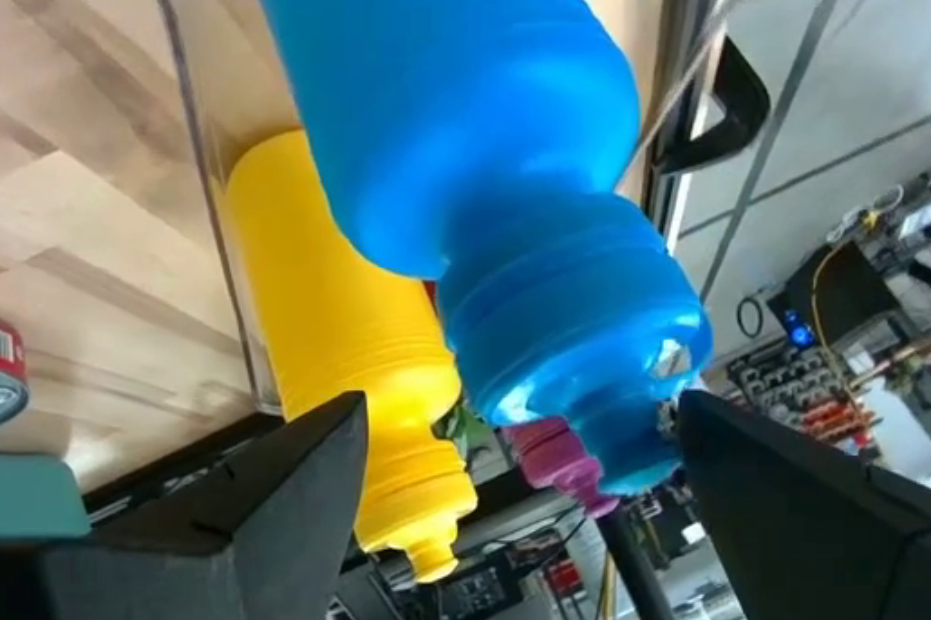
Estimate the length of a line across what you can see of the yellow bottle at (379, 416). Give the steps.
Real size ≈ 19.5 cm
Edges: (275, 137), (440, 577)
Apparent size = √((440 - 275)² + (577 - 137)²) = 470 px
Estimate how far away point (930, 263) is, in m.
3.45
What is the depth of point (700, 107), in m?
0.36
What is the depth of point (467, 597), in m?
1.02
